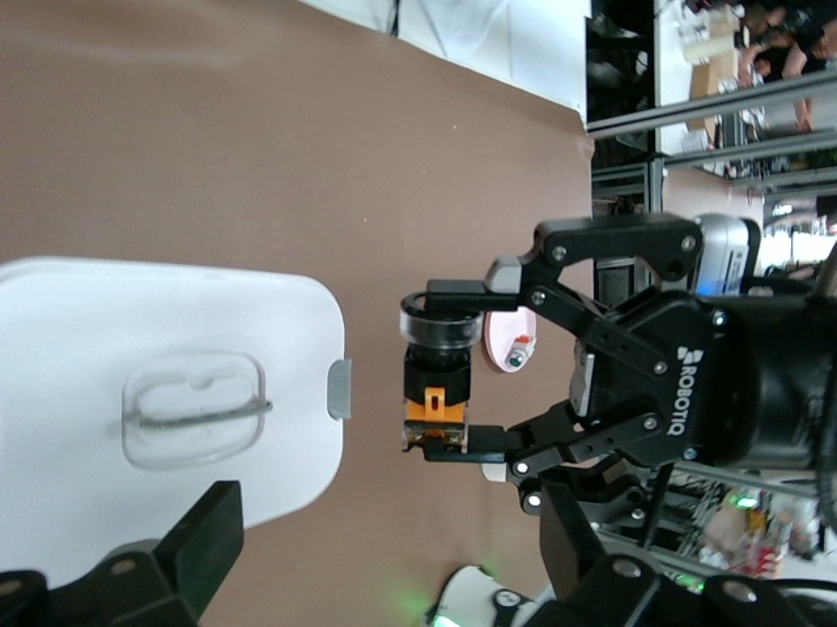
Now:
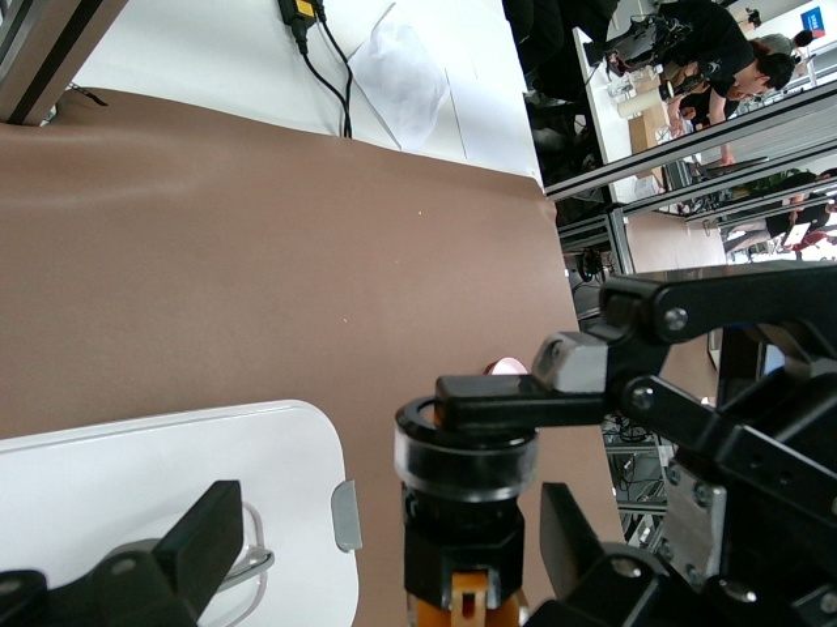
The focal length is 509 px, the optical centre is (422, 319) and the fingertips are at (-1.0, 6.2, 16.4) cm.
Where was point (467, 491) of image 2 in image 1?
[436, 343]
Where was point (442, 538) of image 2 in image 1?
[422, 367]
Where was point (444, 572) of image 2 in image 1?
[422, 386]
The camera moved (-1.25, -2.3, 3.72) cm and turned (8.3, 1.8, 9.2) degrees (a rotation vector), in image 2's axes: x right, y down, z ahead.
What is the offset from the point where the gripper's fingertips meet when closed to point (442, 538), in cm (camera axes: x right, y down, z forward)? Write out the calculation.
Match in image 1: (422, 367)
Lens distortion: small
Corrected for the turn = (422, 367) rotated by (-8.3, -1.8, -9.2) degrees = (420, 443)
Disparity in y = 443 − 538 = -95 px
Pixels from centre = 443 − 319 = 124 px
Depth = (focal length × move down − pixels from centre × move ahead) / disparity = (509 × (-2.3) − 124 × 3.72) / (-95) = (-1170.7 − 461.28) / (-95) = -1631.98 / (-95) = 17.2 cm
Right of the camera = (x − centre x) × depth / focal length = (442 − 422) × 17.2 / 509 = 0.7 cm
Down from the camera = (y − centre y) × depth / focal length = (538 − 319) × 17.2 / 509 = 7.4 cm
Offset = (right, down, depth) − fingertips = (0.7, 7.4, 17.2) − (-1.0, 6.2, 16.4) = (1.7, 1.2, 0.8) cm
If I closed now, would that point be between the fingertips? maybe
